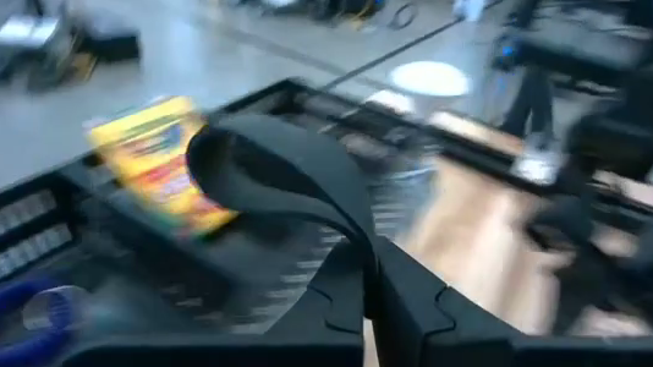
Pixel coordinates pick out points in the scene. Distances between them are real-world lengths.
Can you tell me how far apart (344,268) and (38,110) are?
2.433 metres

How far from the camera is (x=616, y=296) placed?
27.3cm

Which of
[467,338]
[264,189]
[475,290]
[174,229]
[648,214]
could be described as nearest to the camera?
[467,338]

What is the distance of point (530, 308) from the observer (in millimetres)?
431

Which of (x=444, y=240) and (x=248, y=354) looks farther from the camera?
(x=444, y=240)

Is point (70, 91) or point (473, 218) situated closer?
point (473, 218)

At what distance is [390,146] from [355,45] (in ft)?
10.100

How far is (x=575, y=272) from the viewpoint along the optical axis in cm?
27.2

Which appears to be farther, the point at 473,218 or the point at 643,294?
the point at 473,218

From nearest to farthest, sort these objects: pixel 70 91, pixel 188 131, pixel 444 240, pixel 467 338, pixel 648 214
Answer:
pixel 467 338 → pixel 188 131 → pixel 444 240 → pixel 648 214 → pixel 70 91

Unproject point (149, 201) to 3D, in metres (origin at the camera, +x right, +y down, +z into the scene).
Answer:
(-0.117, 0.012, 0.263)

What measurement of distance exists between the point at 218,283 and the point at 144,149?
0.345 ft

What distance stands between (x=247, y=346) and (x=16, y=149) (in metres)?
2.168

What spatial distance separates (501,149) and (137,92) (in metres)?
2.120

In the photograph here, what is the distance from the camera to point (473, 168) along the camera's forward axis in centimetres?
66.0

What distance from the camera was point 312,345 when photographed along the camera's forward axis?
0.114ft

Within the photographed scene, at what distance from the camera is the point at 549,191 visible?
1.983ft

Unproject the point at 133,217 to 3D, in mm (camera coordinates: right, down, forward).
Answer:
(-131, 23, 269)

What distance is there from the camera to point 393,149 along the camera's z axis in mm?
341

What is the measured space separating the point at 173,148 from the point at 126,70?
254.7 cm

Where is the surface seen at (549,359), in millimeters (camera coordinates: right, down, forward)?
(20, 16, 35)

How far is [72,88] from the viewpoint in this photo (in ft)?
7.232

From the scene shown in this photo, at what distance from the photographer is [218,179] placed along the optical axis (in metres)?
0.114
